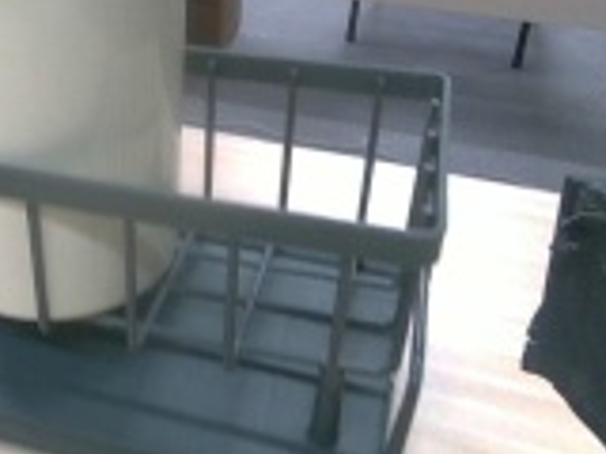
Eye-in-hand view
Is pixel (13, 225) nearer to the point the photo was taken from than pixel (528, 285)? Return a boolean.
Answer:
true
Quick one: pixel (308, 73) nearer the lens than pixel (520, 304)? Return a boolean.
Answer:
true
At what distance from the camera does pixel (145, 436) appear? A rough figure will do.
Answer:
0.25m
